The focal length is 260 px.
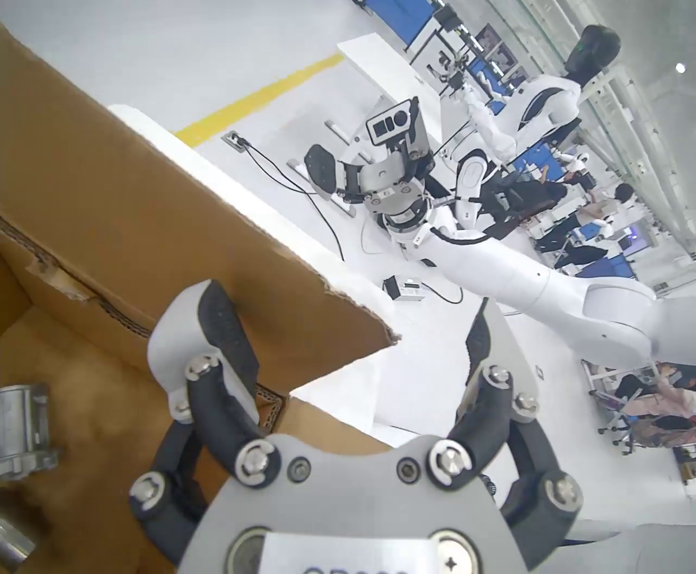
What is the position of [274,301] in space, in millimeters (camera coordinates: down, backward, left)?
(7, -121, 37)

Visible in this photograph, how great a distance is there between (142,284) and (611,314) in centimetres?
52.5

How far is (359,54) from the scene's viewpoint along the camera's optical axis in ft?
3.540

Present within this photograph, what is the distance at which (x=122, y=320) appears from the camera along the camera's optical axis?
0.169m

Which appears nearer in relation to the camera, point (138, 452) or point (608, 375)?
point (138, 452)

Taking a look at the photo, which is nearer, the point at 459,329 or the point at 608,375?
the point at 459,329

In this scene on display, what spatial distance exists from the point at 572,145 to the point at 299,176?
6.185m

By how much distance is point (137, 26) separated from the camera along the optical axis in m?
1.240

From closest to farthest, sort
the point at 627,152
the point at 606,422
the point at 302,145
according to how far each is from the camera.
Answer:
the point at 302,145 → the point at 606,422 → the point at 627,152

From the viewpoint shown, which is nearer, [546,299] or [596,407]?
[546,299]

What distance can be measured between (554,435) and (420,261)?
2.008 m

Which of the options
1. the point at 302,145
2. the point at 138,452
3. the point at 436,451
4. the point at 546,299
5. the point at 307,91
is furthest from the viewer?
the point at 307,91

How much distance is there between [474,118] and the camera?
1.272m

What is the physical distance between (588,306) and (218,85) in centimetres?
193.9

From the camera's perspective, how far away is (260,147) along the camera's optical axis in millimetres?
1407

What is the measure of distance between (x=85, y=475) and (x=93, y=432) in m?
0.036

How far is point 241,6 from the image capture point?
2.034m

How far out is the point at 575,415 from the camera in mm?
2544

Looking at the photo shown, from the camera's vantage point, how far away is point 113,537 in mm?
196

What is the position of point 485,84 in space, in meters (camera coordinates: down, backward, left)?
(-1.731, -2.110, -1.115)

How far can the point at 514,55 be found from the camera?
5.458 metres

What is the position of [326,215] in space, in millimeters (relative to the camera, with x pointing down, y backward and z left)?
(-416, -1498, 156)

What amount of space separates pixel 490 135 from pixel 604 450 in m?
3.553
